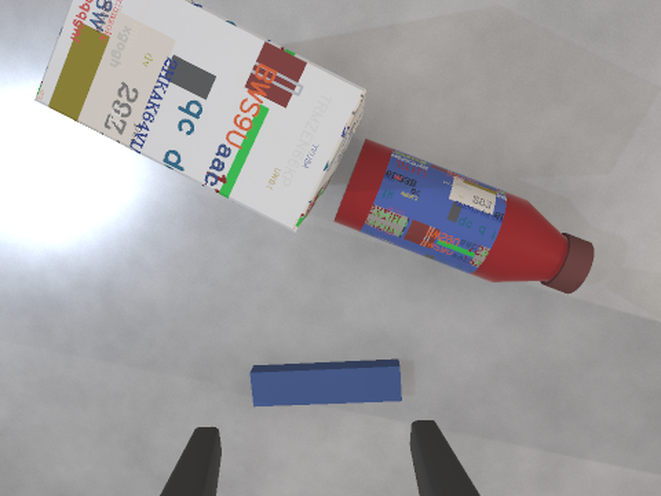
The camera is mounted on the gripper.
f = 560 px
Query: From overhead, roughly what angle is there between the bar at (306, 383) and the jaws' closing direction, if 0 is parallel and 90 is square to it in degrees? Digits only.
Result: 3
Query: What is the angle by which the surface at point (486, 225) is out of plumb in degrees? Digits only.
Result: 77
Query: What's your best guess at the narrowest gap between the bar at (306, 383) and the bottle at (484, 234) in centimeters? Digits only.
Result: 6.9
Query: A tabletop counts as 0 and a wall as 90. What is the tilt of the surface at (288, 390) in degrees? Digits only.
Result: 0
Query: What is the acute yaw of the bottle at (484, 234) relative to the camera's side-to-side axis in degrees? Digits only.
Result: 21
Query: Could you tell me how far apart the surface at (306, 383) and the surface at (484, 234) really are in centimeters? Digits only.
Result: 13.9
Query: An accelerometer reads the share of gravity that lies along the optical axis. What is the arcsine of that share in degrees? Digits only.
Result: 79
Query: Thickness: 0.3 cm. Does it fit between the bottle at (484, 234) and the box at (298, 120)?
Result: Yes.
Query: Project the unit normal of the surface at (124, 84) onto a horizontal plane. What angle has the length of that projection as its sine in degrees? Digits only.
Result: 0
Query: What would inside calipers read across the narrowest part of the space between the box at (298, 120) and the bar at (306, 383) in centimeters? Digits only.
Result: 10.8
